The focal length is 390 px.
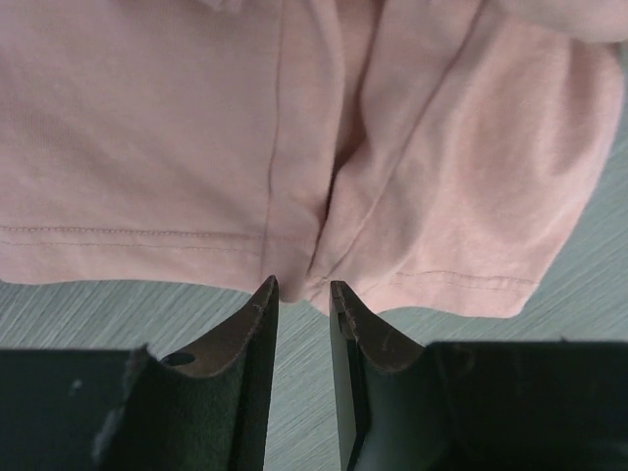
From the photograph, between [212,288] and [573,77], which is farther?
[212,288]

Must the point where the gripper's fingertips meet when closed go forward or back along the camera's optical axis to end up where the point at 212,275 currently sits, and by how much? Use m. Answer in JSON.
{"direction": "forward", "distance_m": 0.022}

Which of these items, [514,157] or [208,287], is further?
[208,287]

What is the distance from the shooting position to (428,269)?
18.2 cm

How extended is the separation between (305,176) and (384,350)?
0.080m

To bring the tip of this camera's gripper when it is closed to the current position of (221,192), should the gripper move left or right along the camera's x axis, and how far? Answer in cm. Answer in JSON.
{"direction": "left", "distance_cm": 3.3}

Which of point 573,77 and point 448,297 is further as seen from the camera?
point 448,297

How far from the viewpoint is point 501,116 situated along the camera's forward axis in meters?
0.138

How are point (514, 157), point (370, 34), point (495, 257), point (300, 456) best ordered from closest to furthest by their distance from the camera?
point (370, 34), point (514, 157), point (495, 257), point (300, 456)

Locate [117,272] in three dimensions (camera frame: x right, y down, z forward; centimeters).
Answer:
(-8.5, 1.5, 16.5)

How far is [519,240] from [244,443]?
0.150 m

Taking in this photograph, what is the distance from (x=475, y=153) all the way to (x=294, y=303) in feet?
0.348

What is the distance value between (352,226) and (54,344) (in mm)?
157

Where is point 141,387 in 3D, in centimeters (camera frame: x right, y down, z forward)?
(-1.5, 1.3, 3.4)

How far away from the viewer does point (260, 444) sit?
8.8 centimetres

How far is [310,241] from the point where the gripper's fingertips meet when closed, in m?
0.019

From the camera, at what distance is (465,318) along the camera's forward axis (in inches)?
8.55

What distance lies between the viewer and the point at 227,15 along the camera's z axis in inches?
4.68

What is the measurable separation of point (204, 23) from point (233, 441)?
118mm

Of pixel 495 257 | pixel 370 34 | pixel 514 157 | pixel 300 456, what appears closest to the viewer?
pixel 370 34

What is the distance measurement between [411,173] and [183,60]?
0.085 meters

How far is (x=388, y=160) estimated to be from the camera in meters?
0.135

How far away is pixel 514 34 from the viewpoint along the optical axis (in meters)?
0.119

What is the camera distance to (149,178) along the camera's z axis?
146 mm

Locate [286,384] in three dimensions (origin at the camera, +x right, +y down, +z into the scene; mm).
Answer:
(-17, 86, 225)

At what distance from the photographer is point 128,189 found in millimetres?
147

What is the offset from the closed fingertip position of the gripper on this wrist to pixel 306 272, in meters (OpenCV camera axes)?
(0.000, -0.004, 0.015)
